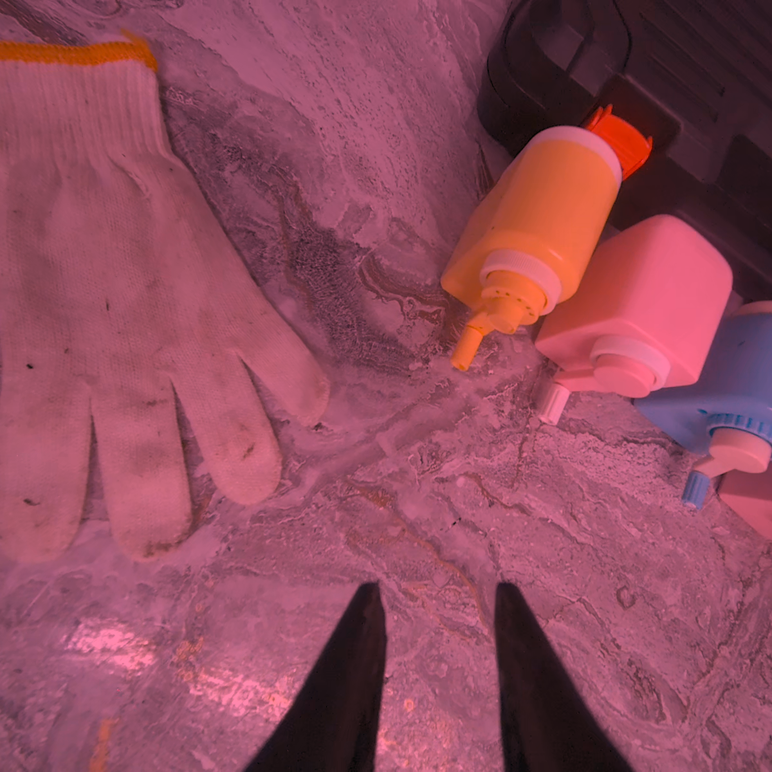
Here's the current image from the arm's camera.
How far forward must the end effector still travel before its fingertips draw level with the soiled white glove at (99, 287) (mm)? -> 115
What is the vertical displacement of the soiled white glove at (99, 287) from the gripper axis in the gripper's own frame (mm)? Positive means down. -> -33
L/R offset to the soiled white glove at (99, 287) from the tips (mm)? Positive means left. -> +144
